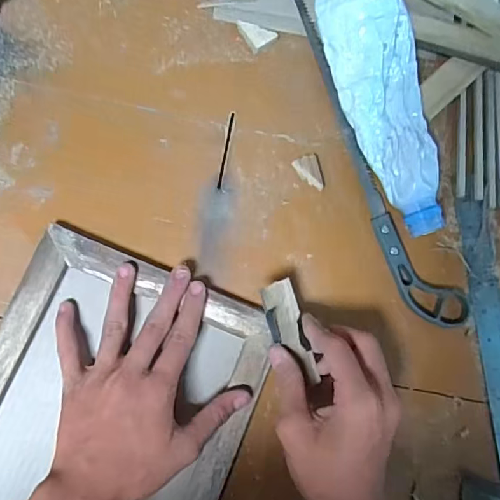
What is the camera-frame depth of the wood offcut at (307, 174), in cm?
41.2
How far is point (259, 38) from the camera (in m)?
0.415
